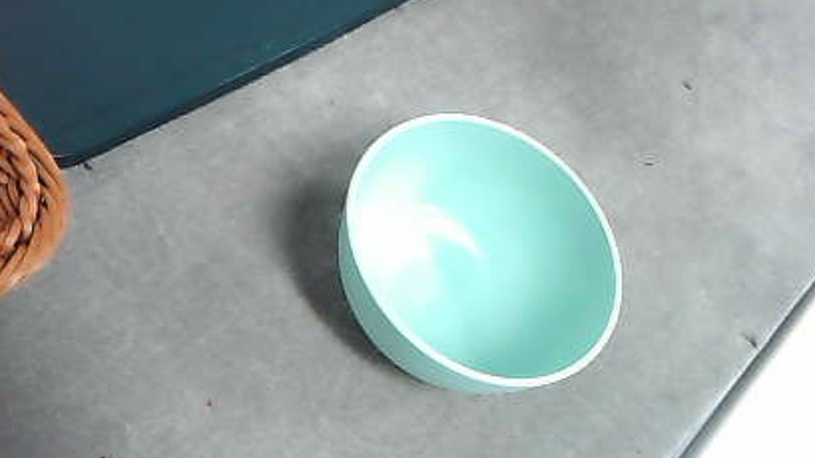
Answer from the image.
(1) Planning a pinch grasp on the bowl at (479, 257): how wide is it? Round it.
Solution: 12 cm
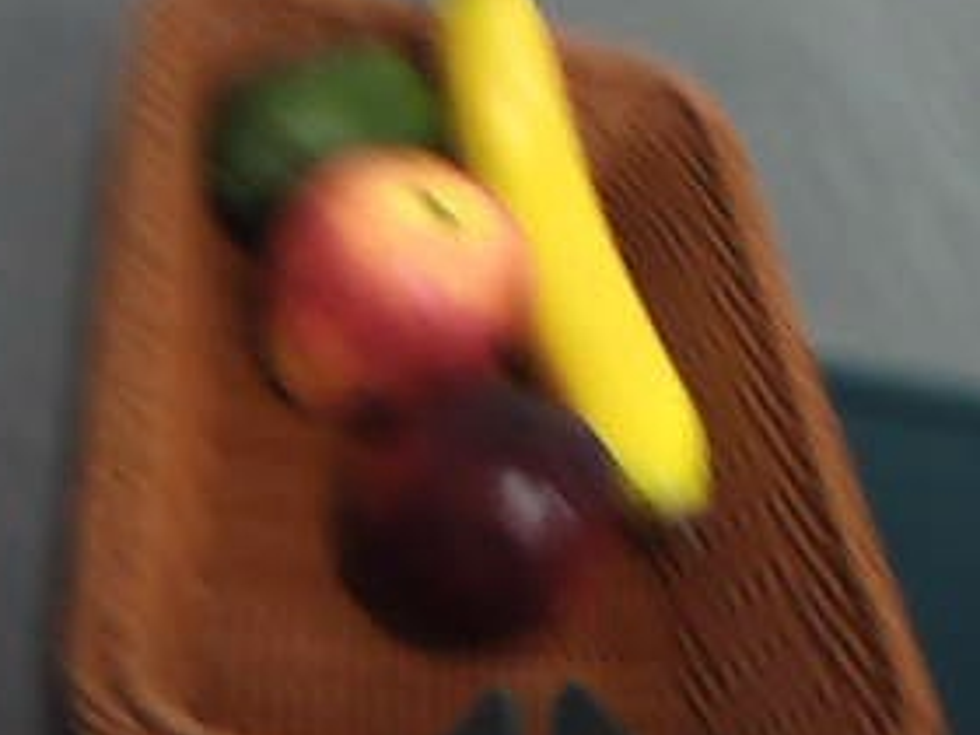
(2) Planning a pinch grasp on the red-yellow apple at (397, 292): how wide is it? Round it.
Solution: 7 cm
